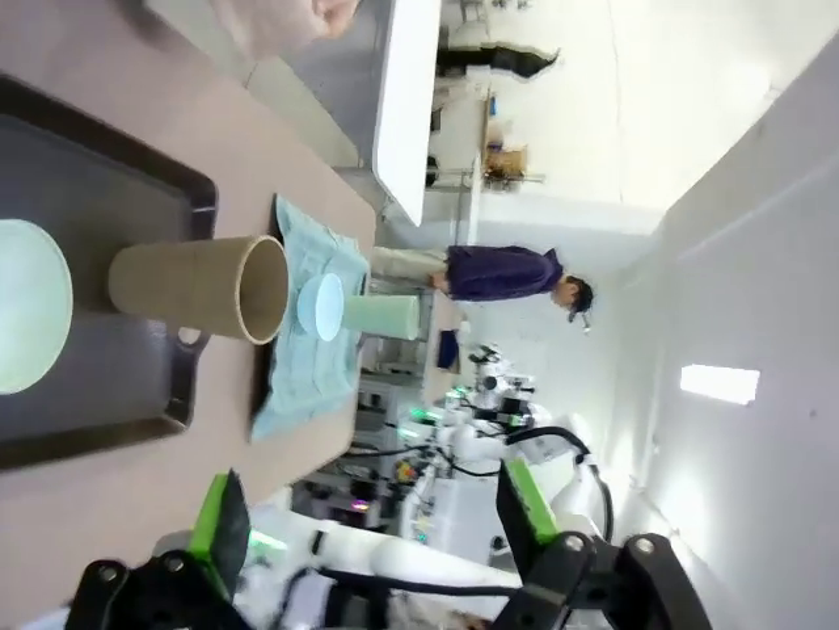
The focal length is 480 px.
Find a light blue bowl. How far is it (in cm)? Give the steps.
Pixel: (319, 301)
Edges: (320, 276), (320, 337)
Apparent span = 337 - 276 = 61 px
Physical span ~ 9.9 cm
Depth = focal length * physical span / apparent span = 480 * 9.9 / 61 = 77.9 cm
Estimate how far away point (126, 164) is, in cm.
38.2
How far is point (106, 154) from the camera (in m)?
0.352
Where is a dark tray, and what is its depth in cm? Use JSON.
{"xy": [76, 177], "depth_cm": 32.6}
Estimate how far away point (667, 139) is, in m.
3.555
